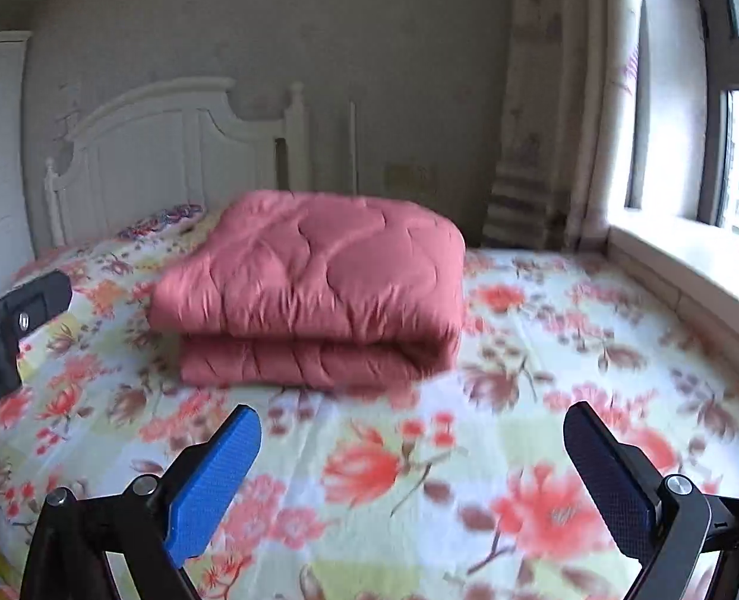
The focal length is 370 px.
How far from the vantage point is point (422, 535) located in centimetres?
18.2

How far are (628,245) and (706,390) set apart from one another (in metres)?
0.315

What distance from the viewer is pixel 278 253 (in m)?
0.300

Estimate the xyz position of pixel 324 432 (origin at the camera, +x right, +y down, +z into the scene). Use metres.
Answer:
(-0.036, 0.101, 0.266)

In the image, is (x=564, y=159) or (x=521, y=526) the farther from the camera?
(x=564, y=159)

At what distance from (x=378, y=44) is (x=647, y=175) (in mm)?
943

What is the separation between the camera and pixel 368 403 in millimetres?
292

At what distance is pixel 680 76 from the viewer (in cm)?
50.0

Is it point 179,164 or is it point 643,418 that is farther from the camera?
point 179,164

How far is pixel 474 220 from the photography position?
4.091 feet

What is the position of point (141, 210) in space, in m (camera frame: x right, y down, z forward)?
(-1.021, -0.391, 1.364)

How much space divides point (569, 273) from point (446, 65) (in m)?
0.929

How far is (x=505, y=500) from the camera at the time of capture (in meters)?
0.195

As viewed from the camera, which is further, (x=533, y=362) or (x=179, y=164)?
(x=179, y=164)

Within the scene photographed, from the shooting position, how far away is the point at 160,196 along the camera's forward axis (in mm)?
1328

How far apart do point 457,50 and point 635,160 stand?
0.711 meters

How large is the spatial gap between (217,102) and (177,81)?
0.230m

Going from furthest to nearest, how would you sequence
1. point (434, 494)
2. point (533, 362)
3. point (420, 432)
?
point (533, 362) > point (420, 432) > point (434, 494)

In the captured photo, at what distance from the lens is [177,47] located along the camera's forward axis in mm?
1100

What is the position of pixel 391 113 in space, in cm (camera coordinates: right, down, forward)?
(6.2, -63.5, 113.1)

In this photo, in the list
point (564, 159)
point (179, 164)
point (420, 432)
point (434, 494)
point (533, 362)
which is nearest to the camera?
point (434, 494)

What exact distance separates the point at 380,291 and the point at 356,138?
107.8 centimetres

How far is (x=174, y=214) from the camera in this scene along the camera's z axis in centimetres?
110.0
